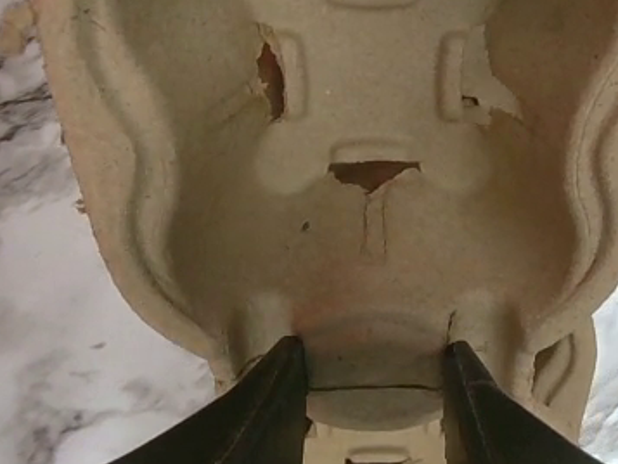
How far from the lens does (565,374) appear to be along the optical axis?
0.636 feet

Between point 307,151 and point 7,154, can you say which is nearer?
point 307,151

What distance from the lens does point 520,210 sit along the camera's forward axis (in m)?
0.147

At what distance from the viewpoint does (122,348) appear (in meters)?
0.295

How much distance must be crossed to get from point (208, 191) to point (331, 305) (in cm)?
3.7

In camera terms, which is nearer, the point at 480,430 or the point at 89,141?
the point at 480,430

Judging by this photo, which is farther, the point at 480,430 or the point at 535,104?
the point at 535,104

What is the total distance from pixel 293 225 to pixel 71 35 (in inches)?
2.65

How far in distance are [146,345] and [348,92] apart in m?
0.168

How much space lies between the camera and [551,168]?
13.2 cm

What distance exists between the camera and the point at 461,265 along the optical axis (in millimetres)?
151

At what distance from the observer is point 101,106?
121 mm

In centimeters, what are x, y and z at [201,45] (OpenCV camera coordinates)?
(-2.1, -3.8, 14.5)

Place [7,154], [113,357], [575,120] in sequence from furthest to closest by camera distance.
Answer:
[113,357] → [7,154] → [575,120]

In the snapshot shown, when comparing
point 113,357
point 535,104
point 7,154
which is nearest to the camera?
point 535,104

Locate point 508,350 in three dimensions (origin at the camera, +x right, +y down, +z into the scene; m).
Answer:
(0.043, 0.026, 0.142)

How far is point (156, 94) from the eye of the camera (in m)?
0.129

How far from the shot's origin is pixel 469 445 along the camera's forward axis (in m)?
0.092

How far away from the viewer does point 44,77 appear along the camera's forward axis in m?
0.251

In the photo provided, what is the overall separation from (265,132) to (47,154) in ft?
0.410

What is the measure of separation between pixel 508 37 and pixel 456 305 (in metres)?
0.060

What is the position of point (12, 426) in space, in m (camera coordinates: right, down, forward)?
(-0.132, 0.088, 0.321)

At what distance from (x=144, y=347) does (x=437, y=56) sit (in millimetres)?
188
